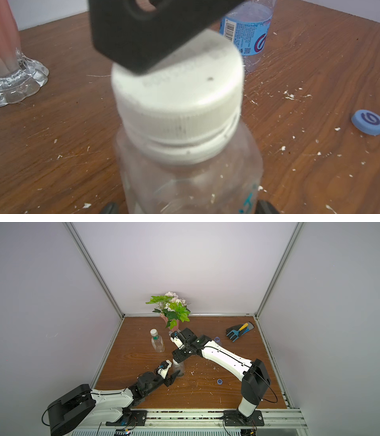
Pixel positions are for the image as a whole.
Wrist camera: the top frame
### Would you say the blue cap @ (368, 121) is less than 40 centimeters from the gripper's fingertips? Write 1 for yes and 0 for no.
1

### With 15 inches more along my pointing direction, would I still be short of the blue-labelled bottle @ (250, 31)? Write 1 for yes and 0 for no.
0

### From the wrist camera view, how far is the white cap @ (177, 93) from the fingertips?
It's 60 millimeters.

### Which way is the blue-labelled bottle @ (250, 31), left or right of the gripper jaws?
Confirmed: right.

